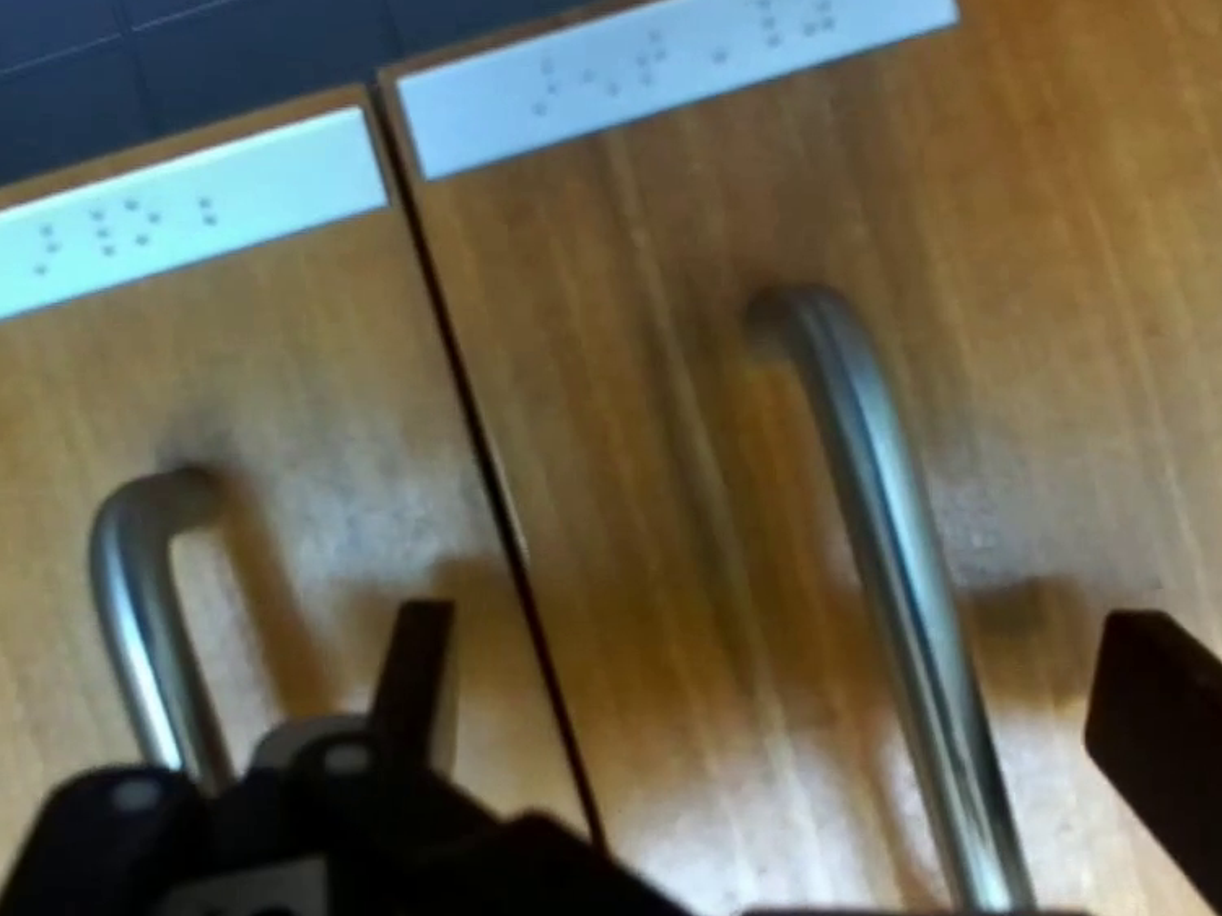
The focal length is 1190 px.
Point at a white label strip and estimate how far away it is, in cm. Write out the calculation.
Pixel: (288, 179)
Edge pixels: (107, 181), (135, 278)
Apparent size = sqrt((135 - 107)**2 + (278 - 181)**2) = 101 px
Real size ~ 1.5 cm
Depth = focal length * real size / apparent size = 1190 * 1.5 / 101 = 17.7 cm
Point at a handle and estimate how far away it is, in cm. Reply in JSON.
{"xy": [801, 318], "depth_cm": 14.1}
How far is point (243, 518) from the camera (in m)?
0.177
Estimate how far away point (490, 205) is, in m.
0.168
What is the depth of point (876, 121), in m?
0.164
